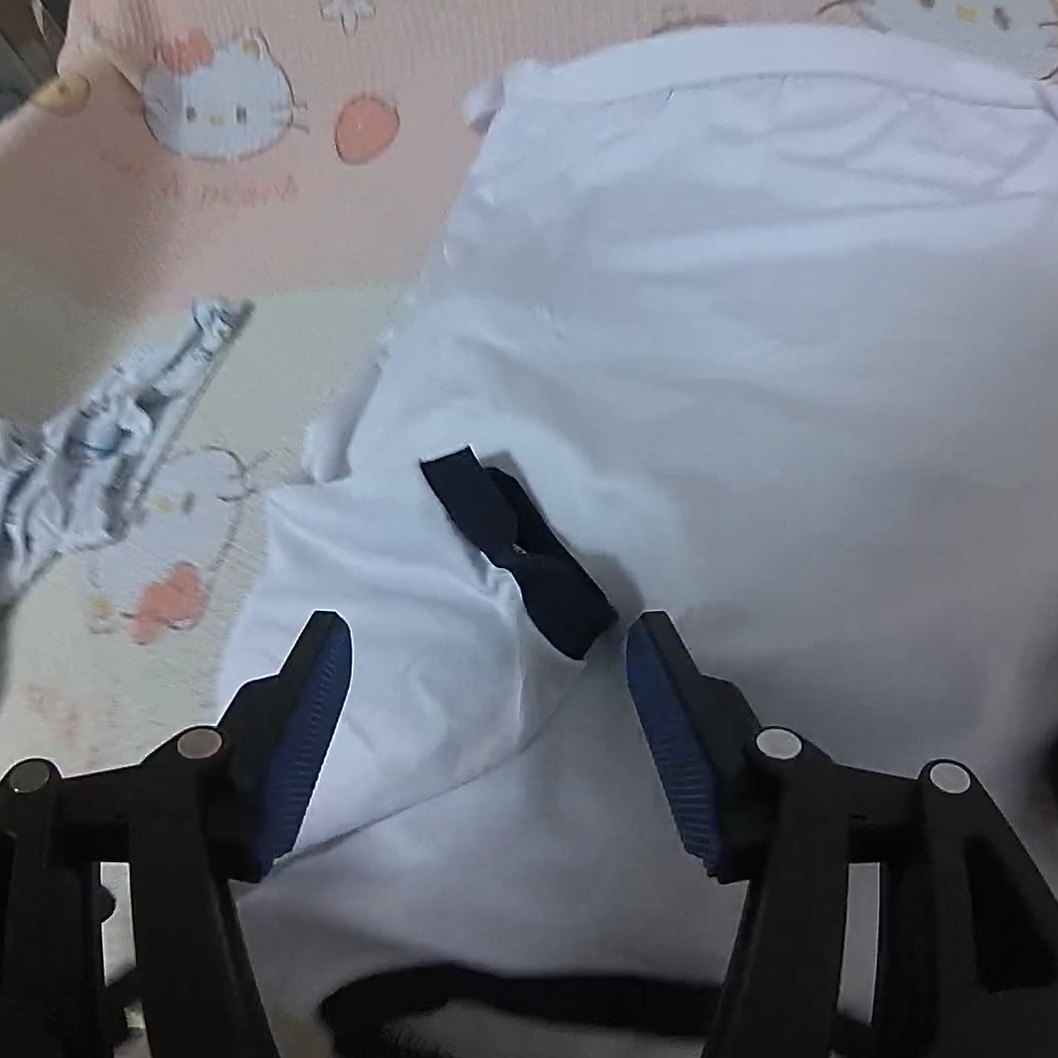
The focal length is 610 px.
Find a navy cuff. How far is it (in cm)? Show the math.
Position in the image: (526, 557)
Opposite edges: (495, 566), (549, 524)
Span in pixels = √((549 − 495)² + (566 − 524)²) = 68 px
Actual span ≈ 2.0 cm
Distance from the camera = focal length × actual span / span in pixels = 610 × 2.0 / 68 = 17.9 cm
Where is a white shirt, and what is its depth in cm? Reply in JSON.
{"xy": [793, 369], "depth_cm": 18.2}
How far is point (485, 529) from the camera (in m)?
0.18
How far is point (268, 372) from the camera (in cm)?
31.4
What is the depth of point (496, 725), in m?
0.15
